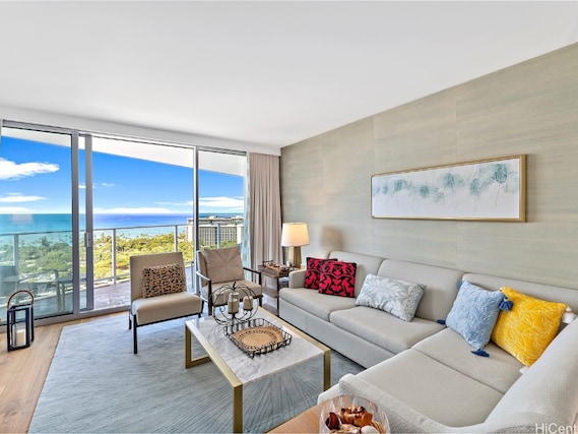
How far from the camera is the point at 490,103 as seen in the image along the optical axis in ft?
8.09

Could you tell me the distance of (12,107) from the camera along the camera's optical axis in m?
3.17

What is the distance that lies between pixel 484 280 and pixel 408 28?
1.95m

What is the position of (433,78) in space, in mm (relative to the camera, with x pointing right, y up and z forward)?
(1256, 1202, 2548)

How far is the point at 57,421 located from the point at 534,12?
3.92 m

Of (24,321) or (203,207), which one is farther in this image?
(203,207)

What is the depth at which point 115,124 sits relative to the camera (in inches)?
146

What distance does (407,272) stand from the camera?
2.86 m

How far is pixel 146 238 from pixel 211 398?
3.57 metres

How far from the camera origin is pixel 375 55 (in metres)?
2.18

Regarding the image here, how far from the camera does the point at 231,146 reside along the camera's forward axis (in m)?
4.62

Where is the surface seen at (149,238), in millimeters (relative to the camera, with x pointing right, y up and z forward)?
(-2366, -362, 5070)

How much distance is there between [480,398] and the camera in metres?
1.52

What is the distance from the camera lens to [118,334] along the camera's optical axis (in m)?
3.21

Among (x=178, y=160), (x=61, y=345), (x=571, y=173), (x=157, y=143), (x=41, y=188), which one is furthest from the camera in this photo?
(x=178, y=160)

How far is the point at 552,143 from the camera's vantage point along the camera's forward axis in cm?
214

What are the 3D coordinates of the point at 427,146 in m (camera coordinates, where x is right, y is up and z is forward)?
(1.39, 0.70, 2.94)

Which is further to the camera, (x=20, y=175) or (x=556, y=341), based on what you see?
(x=20, y=175)

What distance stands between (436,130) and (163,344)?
11.2ft

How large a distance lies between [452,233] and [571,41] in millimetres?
1610

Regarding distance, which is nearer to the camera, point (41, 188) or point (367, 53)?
point (367, 53)

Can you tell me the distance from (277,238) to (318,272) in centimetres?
171

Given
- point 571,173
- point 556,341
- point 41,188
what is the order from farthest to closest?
point 41,188 → point 571,173 → point 556,341
